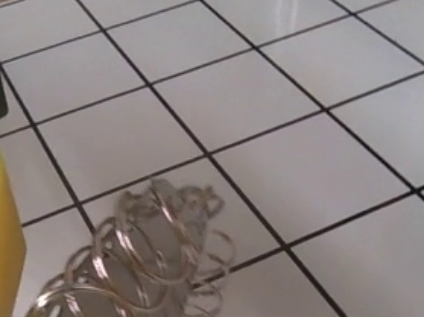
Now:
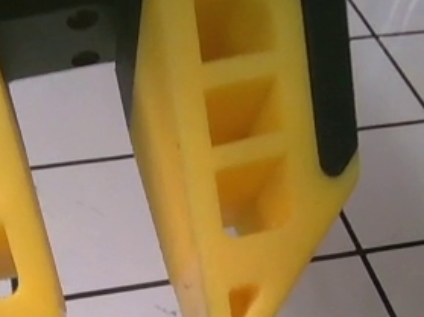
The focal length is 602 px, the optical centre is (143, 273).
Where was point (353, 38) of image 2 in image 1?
[232, 55]
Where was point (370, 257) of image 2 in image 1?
[294, 249]
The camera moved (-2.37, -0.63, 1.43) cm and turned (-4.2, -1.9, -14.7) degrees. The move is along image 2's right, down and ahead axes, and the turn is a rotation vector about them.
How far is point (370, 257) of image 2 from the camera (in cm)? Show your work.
In image 1: (294, 249)
Lens distortion: small
Corrected for the turn = (294, 249) rotated by (4.2, 1.9, 14.7) degrees = (323, 247)
Parallax in x = 323 - 370 = -47 px
Pixels from centre = 323 - 143 = 180 px
Depth = (focal length × move right - pixels from centre × move ahead) / parallax = (602 × (-2.37) - 180 × 1.43) / (-47) = (-1426.74 - 257.4) / (-47) = -1684.14 / (-47) = 35.8 cm
